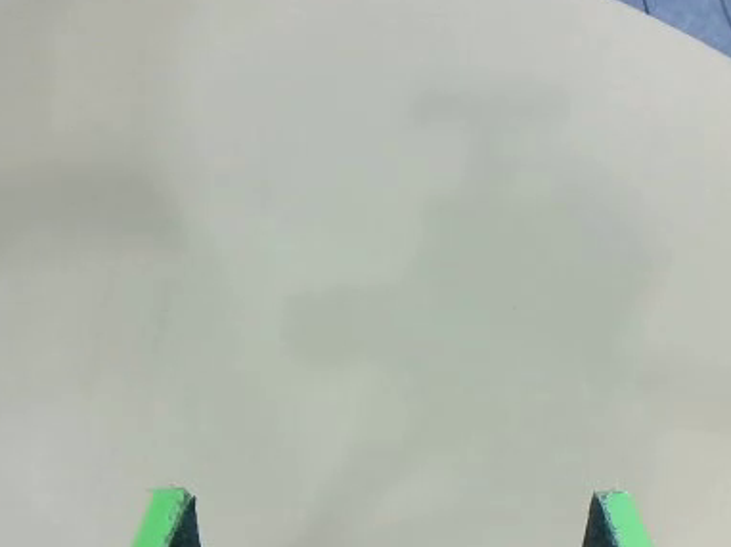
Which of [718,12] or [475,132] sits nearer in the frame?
[475,132]

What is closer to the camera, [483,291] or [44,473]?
[44,473]

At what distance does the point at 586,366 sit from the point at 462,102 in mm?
157

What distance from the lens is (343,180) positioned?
13.55 inches

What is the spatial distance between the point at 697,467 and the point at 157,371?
11.88 inches

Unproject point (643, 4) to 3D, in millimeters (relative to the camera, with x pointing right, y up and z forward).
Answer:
(643, 644, 1454)

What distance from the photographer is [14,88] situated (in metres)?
0.318

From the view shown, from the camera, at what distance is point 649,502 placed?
1.147ft

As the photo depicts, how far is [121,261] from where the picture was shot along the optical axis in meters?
0.317

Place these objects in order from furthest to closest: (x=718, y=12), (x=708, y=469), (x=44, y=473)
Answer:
1. (x=718, y=12)
2. (x=708, y=469)
3. (x=44, y=473)

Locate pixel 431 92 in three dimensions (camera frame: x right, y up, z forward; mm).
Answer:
(35, 97, 361)

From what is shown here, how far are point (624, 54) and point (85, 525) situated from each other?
15.70 inches

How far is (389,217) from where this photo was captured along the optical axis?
34.6 cm

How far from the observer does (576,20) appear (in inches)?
15.30

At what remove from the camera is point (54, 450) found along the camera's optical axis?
296 millimetres

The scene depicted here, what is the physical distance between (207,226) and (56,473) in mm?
139

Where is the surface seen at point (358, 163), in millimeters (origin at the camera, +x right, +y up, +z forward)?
(-4, 56, 347)

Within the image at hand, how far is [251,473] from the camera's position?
31.3 cm

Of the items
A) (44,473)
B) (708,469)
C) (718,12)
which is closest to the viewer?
(44,473)

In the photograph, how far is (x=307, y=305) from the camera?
331 mm

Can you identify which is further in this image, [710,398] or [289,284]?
[710,398]

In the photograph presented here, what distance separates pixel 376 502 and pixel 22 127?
0.258 meters

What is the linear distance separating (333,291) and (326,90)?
0.344 feet
